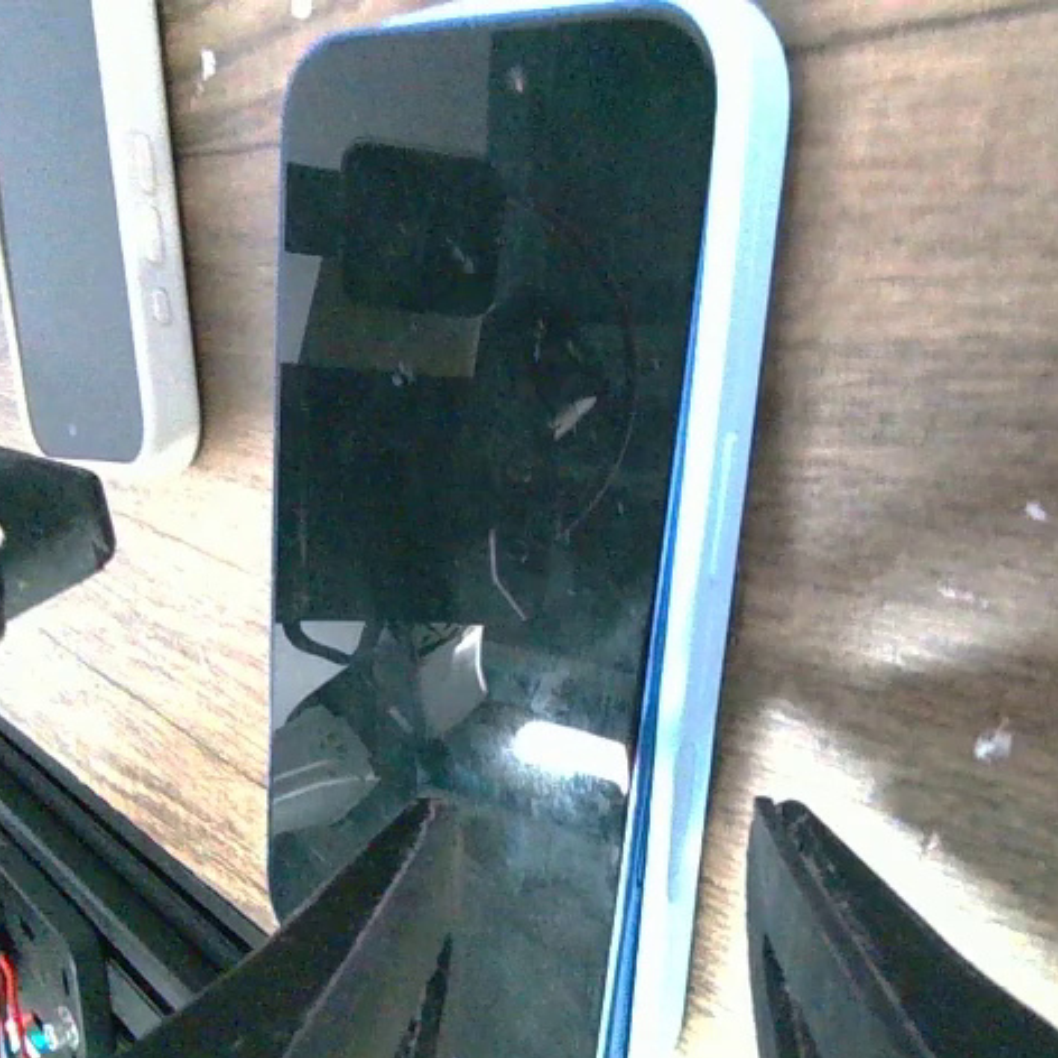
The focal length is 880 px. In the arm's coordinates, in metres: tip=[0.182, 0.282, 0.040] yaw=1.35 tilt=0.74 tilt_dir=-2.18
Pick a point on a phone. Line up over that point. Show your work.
Phone: pixel (534, 189)
Going straight down, the gripper lands at: (692, 800)
Gap right in the picture: about -0.021 m
Gap up in the picture: about 0.073 m
Picture right, in the arm's axes = (cos(yaw), sin(yaw)) = (cos(1.35), sin(1.35)) = (0.219, 0.976)
Picture up, in the arm's axes = (-sin(yaw), cos(yaw)) = (-0.976, 0.219)
Move = gap right * picture right + gap up * picture up = -0.021 * (0.219, 0.976) + 0.073 * (-0.976, 0.219) = (-0.076, -0.005) m
New position = tip + move = (0.182, 0.282) + (-0.076, -0.005) = (0.106, 0.277) m
Distance to move = sqrt((-0.076)^2 + (-0.005)^2) = 0.076 m
Already lined up (within 0.02 m)? 0.076 >= 0.02, so no
